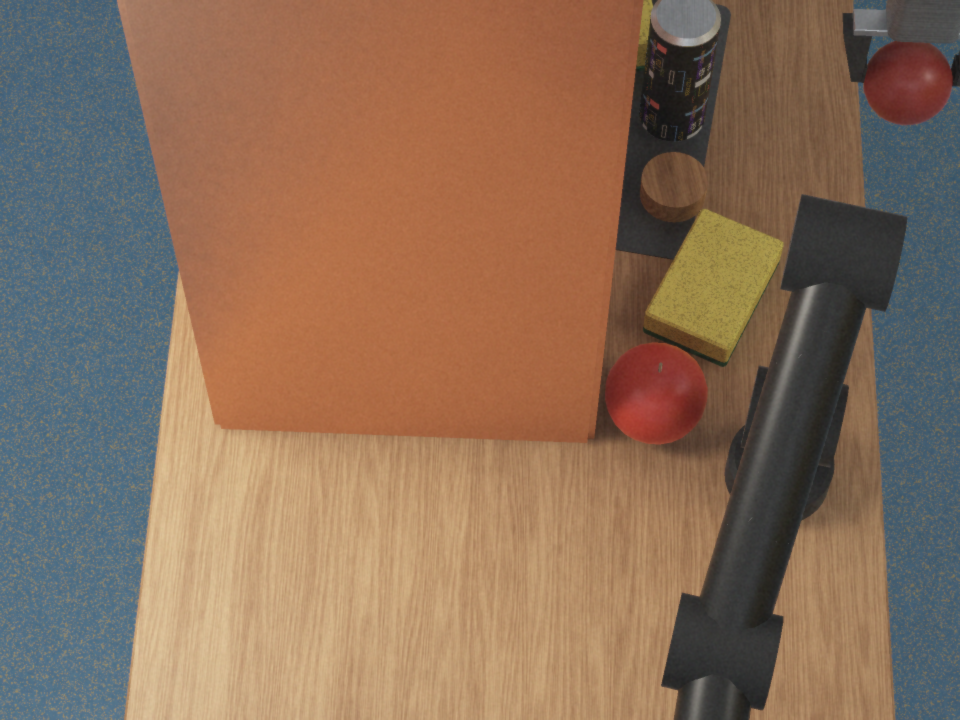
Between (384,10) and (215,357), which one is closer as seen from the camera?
(384,10)

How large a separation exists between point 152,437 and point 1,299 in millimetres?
255

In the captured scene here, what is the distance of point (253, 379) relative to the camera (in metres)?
1.524

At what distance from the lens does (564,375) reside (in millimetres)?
1500

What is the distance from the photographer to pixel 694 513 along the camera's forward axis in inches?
61.60

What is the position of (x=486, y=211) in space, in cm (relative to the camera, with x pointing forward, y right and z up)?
(131.8, 0.4, 9.1)

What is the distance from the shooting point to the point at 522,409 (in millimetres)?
1547

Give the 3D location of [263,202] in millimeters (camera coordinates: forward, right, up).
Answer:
(1320, -133, 97)

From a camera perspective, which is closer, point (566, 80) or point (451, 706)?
point (566, 80)

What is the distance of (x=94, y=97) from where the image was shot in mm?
2576

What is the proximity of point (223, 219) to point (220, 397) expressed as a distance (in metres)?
0.243

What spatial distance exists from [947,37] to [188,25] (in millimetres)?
519

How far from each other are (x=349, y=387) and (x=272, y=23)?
419 mm

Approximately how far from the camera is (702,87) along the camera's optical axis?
166.2 centimetres

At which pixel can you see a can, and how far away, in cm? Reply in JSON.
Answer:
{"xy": [678, 68], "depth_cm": 163.0}

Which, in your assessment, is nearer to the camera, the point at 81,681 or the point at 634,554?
the point at 634,554

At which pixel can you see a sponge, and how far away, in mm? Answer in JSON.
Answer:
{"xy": [712, 287], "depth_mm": 1622}

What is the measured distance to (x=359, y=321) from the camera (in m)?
1.445

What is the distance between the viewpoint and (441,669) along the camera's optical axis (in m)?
1.506
